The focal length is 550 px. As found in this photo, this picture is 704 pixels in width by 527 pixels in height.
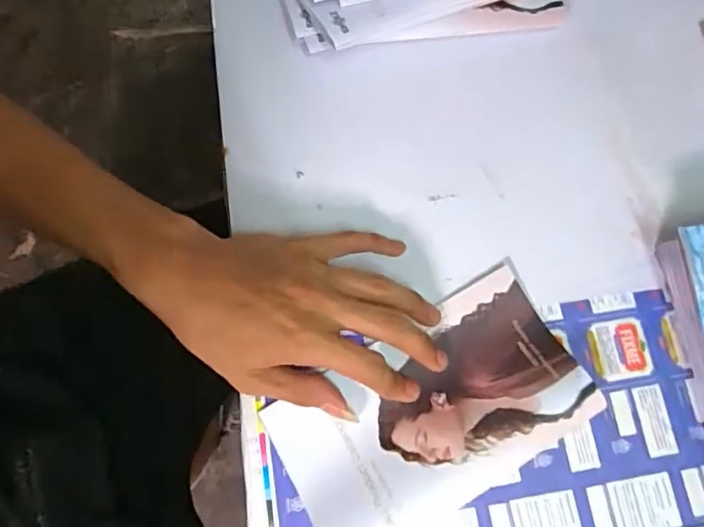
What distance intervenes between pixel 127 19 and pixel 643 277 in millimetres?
1377

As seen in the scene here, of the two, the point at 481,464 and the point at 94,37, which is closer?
the point at 481,464

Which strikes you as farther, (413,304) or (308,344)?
(413,304)

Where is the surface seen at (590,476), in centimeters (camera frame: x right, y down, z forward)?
(13.8, 12.2, 33.2)

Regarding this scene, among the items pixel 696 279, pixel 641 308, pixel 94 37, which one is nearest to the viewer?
pixel 696 279

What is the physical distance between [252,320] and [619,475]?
23.2cm

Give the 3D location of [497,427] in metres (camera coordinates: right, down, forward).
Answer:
(0.081, 0.091, 0.318)

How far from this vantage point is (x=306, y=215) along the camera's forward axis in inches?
13.84

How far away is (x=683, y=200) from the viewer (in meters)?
0.363

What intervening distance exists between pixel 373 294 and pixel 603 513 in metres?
0.183

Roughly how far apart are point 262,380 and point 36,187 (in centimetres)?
17.2

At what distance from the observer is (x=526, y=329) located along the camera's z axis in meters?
0.343

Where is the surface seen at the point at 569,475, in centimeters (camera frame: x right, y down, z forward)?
(12.6, 12.2, 33.2)

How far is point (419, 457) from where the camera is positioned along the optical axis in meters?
0.318

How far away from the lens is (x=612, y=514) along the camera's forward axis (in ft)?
1.084

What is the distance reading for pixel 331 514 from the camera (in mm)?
311

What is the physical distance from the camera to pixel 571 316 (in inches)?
13.70

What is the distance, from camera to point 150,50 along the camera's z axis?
1.298m

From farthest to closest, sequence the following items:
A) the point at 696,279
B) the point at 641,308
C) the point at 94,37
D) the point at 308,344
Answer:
the point at 94,37
the point at 641,308
the point at 696,279
the point at 308,344

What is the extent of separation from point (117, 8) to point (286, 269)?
133.2 centimetres

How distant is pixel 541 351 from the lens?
13.32 inches

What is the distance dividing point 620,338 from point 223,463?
2.933ft
